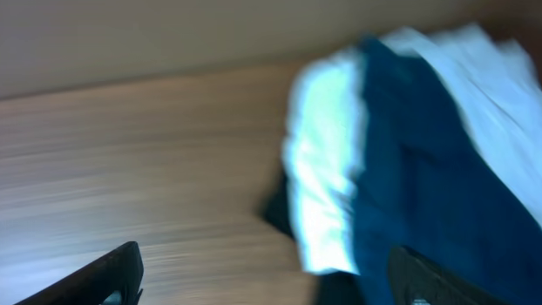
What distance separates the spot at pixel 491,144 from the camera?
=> approx. 32.7 centimetres
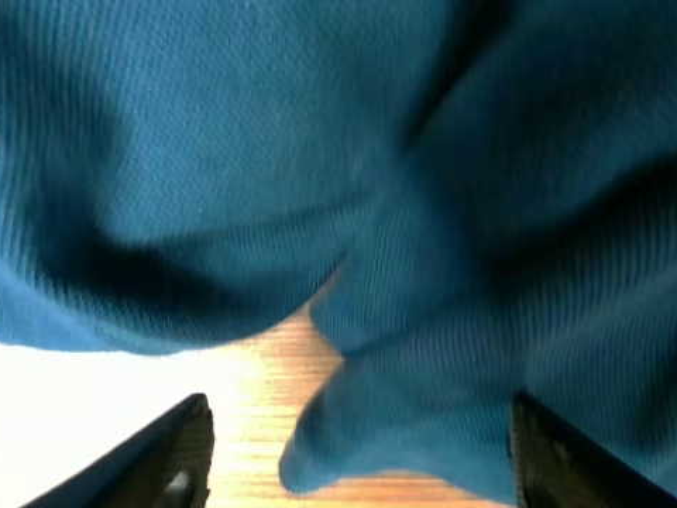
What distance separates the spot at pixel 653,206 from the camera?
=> approx. 9.6 centimetres
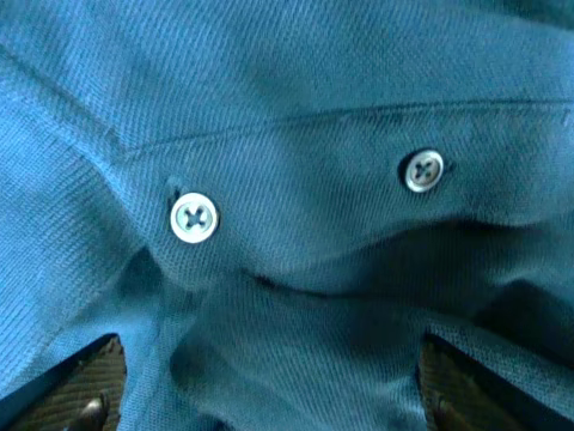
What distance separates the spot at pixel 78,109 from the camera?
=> approx. 8.1 centimetres
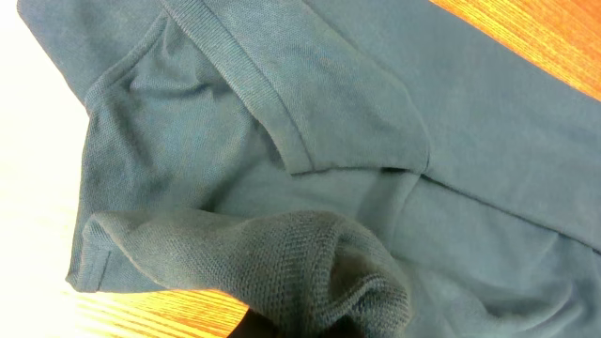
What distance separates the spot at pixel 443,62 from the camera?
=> approx. 27.1 centimetres
